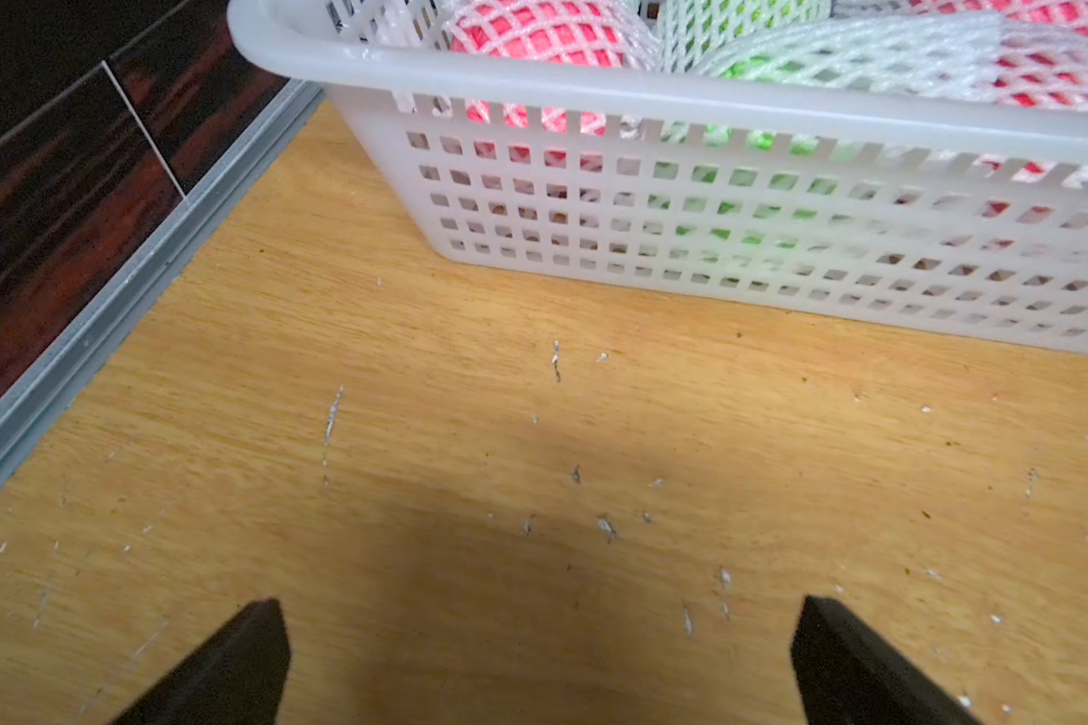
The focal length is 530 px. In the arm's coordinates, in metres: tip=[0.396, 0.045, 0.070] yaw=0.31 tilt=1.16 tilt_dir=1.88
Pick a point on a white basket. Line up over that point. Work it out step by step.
White basket: at (656, 100)
Spot straight below the gripper: (529, 687)
Error right in the image: about 0.029 m
Error up in the image: about 0.093 m
Image right, in the arm's axes = (cos(yaw), sin(yaw)) = (cos(0.31), sin(0.31)) = (0.952, 0.305)
Image up, in the arm's axes = (-sin(yaw), cos(yaw)) = (-0.305, 0.952)
Move = error right * image right + error up * image up = 0.029 * (0.952, 0.305) + 0.093 * (-0.305, 0.952) = (-0.001, 0.097) m
Target = tip + move = (0.396, 0.045) + (-0.001, 0.097) = (0.395, 0.142) m
Length of the move = sqrt((-0.001)^2 + 0.097^2) = 0.097 m
Lined up before the move (within 0.02 m)? 0.097 >= 0.02, so no
